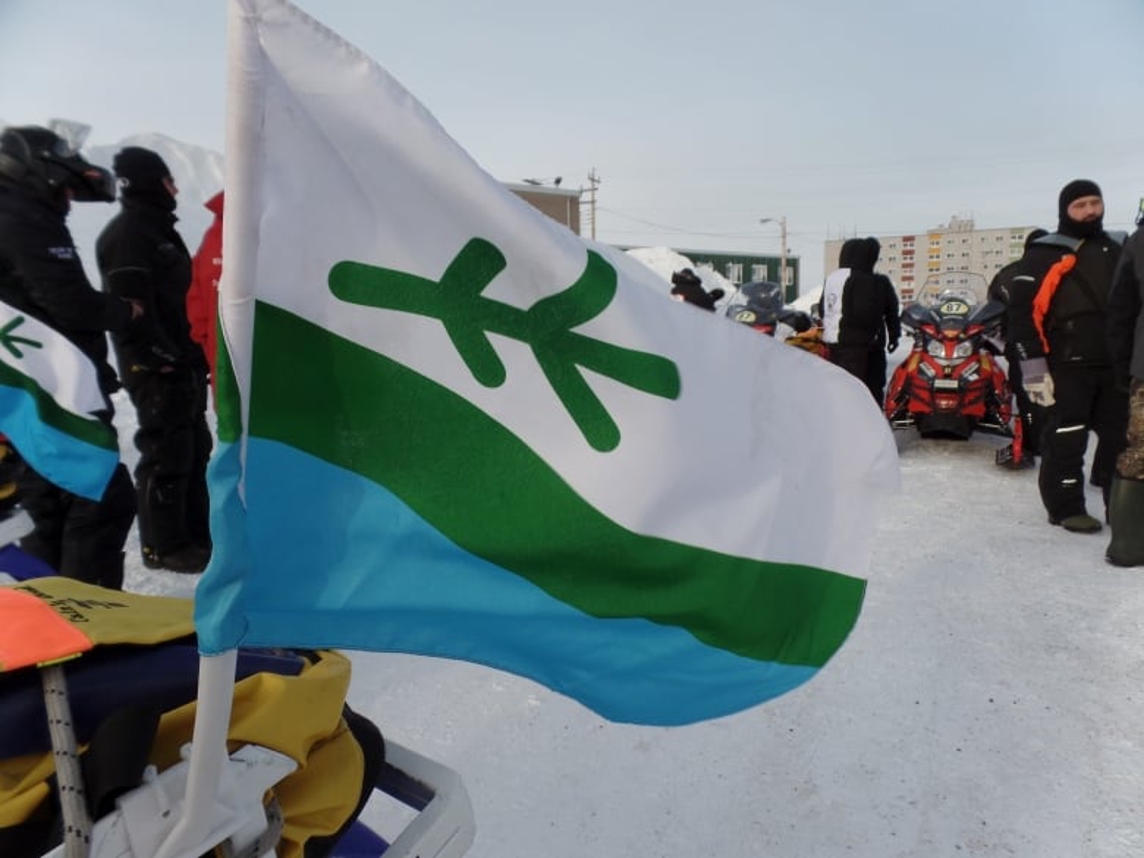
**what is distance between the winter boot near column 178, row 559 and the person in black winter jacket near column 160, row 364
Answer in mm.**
~828 mm

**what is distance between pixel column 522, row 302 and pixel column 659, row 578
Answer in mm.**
~559 mm

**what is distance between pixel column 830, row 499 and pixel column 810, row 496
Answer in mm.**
~51 mm

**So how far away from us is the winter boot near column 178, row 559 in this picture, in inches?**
166.7 in or so.

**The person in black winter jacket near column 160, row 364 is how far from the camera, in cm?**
Roughly 410.5 cm from the viewpoint.

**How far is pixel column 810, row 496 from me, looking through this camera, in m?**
About 1.949 m from the camera.

